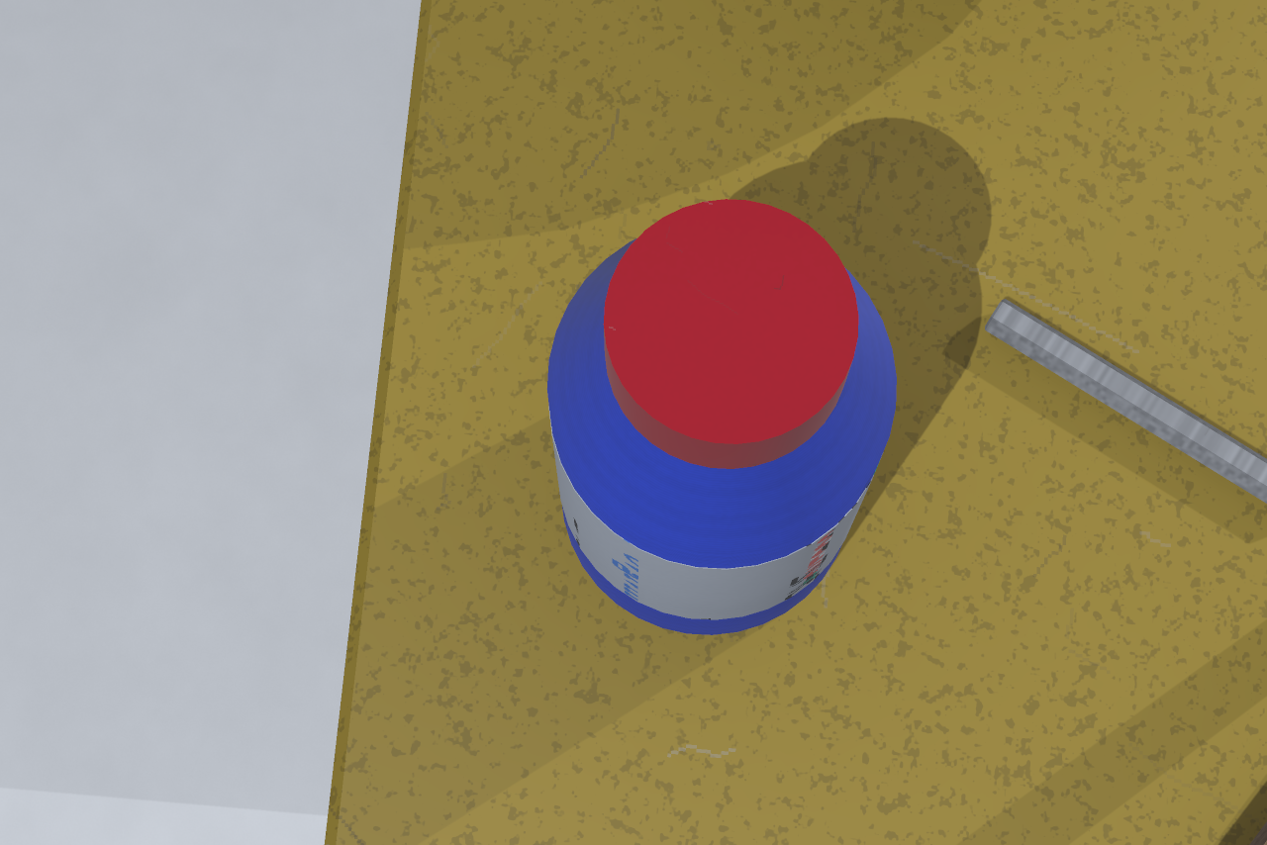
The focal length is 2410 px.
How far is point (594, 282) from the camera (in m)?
0.310
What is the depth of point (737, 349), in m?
0.282
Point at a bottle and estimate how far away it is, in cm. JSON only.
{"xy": [718, 416], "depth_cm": 28.0}
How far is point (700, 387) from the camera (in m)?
0.281
